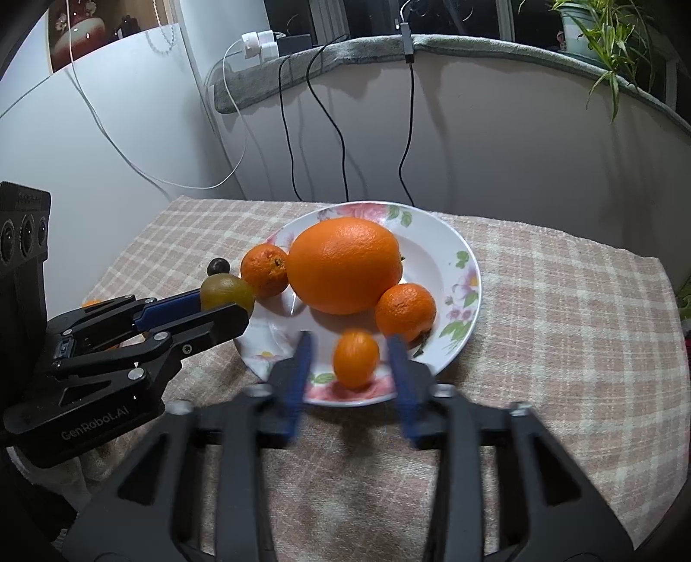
(1) If the large orange at pixel (x=341, y=264) and the small orange fruit at pixel (x=406, y=311) were each laid flat in a case, which would need the shorter case, the small orange fruit at pixel (x=406, y=311) or the large orange at pixel (x=341, y=264)?
[A] the small orange fruit [B] the large orange
Solution: A
(2) If the small orange fruit at pixel (x=406, y=311) were tagged 'large' and the large orange at pixel (x=341, y=264) tagged 'small', would the tags be wrong?
[A] yes [B] no
Solution: A
